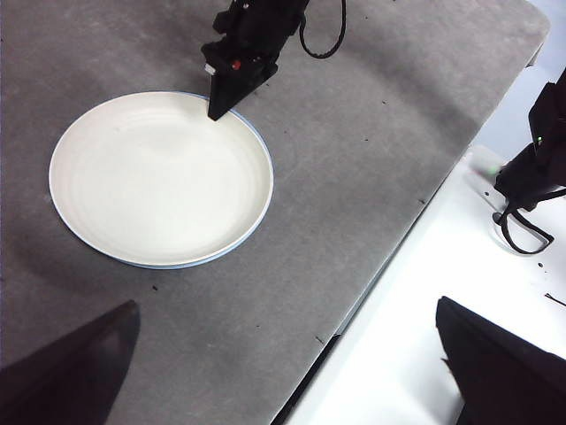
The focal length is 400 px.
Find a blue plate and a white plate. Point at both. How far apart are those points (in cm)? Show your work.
Blue plate: pixel (190, 263), depth ≈ 36.9 cm
White plate: pixel (159, 190), depth ≈ 40.6 cm
Difference in the image plane ≈ 8.0 cm
Depth difference = 40.6 − 36.9 = 3.7 cm
Total distance = √(difference in the image plane² + depth difference²) = √(8.0² + 3.7²) = 8.8 cm
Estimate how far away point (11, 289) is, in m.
0.336
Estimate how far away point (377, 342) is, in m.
0.385
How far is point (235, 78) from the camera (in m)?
0.415
